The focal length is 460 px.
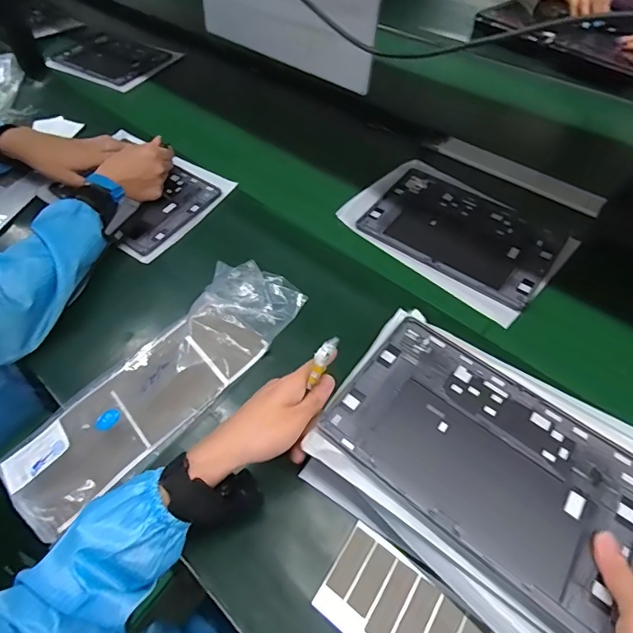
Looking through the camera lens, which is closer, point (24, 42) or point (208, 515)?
point (208, 515)

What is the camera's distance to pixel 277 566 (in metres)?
0.44

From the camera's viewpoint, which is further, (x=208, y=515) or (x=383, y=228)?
(x=383, y=228)

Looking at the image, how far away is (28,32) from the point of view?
0.87 metres

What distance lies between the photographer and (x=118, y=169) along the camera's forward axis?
64.5 cm

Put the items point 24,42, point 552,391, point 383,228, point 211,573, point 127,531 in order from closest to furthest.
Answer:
point 127,531 < point 211,573 < point 552,391 < point 383,228 < point 24,42

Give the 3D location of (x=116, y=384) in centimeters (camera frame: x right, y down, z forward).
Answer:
(-23.8, 7.8, 54.3)

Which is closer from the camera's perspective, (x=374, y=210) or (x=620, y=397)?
(x=620, y=397)

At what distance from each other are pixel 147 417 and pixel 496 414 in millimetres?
358

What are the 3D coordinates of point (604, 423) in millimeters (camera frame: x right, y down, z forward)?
(272, 98, 469)

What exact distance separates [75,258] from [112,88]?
0.55m

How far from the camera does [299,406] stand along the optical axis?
43.1cm

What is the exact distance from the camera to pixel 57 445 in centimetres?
48.9

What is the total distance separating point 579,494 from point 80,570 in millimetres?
414

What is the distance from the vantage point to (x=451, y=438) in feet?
1.45

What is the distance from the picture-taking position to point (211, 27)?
2.940ft

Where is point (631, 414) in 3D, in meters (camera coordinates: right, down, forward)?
(0.325, 0.098, 0.514)

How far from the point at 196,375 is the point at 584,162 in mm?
1206

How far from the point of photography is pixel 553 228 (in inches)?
26.77

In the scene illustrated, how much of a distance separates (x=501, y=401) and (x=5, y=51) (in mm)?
1081

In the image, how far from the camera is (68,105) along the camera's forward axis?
889mm

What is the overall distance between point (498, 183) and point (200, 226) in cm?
47.5

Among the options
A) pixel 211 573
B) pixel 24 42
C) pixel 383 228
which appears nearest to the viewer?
pixel 211 573
